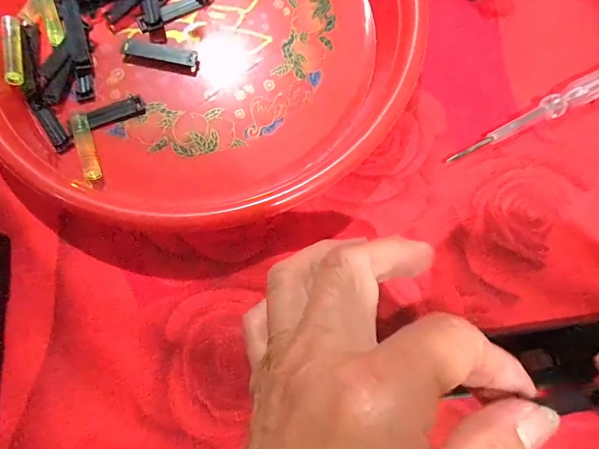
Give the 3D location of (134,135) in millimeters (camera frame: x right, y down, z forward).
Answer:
(-95, -51, 217)

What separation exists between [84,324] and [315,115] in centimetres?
17.2

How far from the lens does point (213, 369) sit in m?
0.19

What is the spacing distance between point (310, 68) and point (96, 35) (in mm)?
132

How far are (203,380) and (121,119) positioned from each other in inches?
5.99

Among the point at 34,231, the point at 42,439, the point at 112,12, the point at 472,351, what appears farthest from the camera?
the point at 112,12

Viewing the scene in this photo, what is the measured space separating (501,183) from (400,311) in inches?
3.64

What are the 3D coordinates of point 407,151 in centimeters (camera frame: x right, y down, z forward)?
(6.0, -4.2, 23.4)

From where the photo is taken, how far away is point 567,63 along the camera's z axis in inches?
10.15

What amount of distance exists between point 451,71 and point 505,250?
109 millimetres

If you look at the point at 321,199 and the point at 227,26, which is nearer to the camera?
the point at 321,199

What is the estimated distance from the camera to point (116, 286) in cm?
19.7

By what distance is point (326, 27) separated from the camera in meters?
0.25

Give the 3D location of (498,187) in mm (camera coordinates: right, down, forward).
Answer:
(107, -20, 231)

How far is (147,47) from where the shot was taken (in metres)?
0.23

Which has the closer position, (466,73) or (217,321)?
(217,321)

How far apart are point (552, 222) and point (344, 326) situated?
0.16 metres

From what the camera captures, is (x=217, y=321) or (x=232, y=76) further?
(x=232, y=76)

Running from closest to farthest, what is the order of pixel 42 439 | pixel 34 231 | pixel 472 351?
pixel 472 351, pixel 42 439, pixel 34 231

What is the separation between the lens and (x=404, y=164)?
0.23 meters

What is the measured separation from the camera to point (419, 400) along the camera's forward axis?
11.0 cm

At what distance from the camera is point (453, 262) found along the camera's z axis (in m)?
0.22

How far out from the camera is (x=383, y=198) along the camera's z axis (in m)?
0.22
